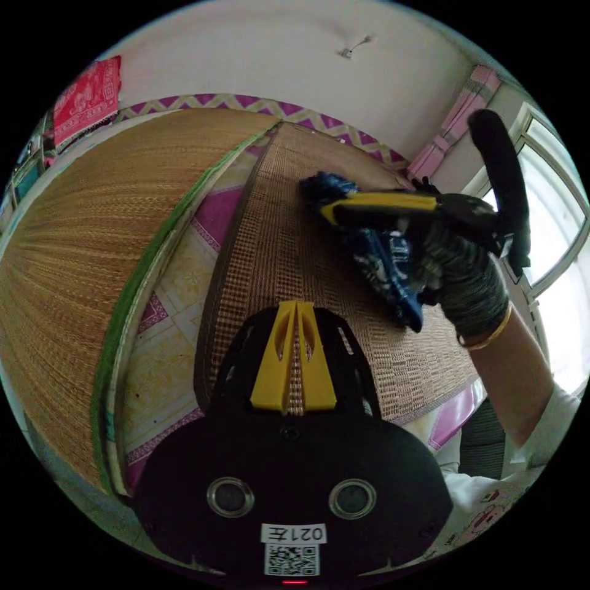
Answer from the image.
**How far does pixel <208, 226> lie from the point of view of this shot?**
Approximately 27.6 centimetres.

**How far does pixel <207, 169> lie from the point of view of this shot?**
Approximately 31.3 centimetres.

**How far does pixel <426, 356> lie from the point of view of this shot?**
Approximately 29.6 centimetres.

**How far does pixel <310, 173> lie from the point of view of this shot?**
Approximately 50.5 centimetres.

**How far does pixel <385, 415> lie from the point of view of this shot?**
Approximately 20.5 centimetres.

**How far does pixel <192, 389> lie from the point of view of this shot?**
Approximately 16.2 centimetres.

